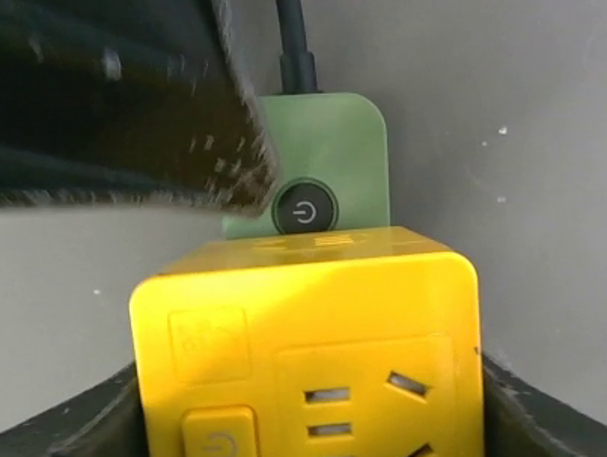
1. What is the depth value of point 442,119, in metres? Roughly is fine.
Approx. 0.19 m.
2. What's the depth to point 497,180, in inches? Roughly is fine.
Approx. 7 in.
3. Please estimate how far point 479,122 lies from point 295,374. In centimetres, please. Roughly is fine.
Approx. 12 cm.
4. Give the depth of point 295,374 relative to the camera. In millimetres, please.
Approx. 98 mm.
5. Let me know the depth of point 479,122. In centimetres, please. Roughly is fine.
Approx. 18 cm.
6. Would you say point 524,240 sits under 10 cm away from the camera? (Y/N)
N.
